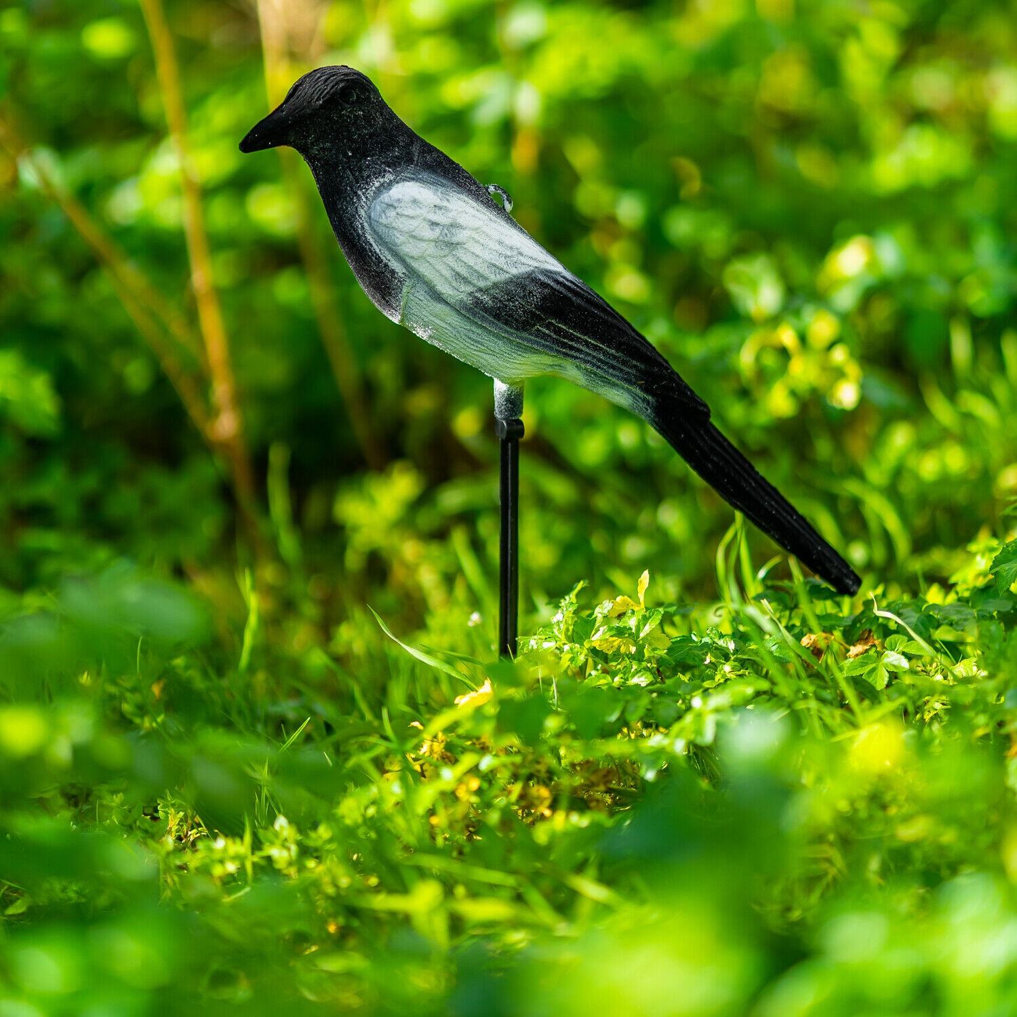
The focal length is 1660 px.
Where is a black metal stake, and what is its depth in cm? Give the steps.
Position in the image: (508, 512)
Edge pixels: (506, 384), (508, 655)
Size in pixels = √((508 - 506)² + (655 - 384)²) = 271 px
Physical size ≈ 16.2 cm
Depth = focal length · physical size / size in pixels = 1660 · 16.2 / 271 = 99.2 cm
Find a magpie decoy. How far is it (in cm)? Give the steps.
Position in the image: (500, 290)
Edge pixels: (281, 107), (855, 590)
Size in pixels = √((855 - 281)² + (590 - 107)²) = 750 px
Physical size ≈ 42.2 cm
Depth = focal length · physical size / size in pixels = 1660 · 42.2 / 750 = 93.4 cm
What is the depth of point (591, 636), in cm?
96.0
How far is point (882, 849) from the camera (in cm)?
84.2
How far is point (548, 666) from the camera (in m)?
0.95
